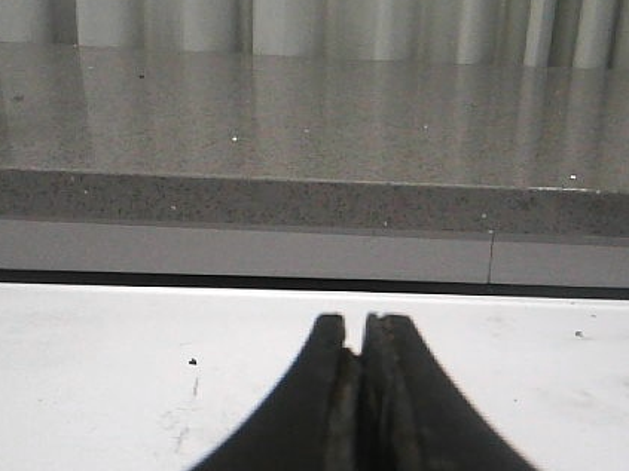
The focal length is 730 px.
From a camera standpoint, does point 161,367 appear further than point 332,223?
No

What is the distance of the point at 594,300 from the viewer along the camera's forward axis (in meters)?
0.588

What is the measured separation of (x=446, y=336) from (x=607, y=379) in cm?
11.4

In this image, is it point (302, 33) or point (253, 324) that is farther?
point (302, 33)

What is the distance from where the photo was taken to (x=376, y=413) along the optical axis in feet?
0.340

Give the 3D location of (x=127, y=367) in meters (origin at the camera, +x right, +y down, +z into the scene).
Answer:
(-0.122, 0.086, 0.495)

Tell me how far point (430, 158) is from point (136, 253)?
0.260 metres

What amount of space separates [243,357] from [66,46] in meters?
0.801

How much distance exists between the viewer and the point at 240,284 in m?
0.612

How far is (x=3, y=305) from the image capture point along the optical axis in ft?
1.885

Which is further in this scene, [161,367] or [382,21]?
[382,21]

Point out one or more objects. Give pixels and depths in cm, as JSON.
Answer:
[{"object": "table", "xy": [75, 384], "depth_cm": 47.7}]

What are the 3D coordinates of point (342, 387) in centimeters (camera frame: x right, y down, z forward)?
(0.4, 2.0, 10.0)

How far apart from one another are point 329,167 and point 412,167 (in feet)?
0.230

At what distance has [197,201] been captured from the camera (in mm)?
581

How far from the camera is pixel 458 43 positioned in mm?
1118

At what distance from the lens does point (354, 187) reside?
0.567 m

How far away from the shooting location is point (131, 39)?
114.6 centimetres
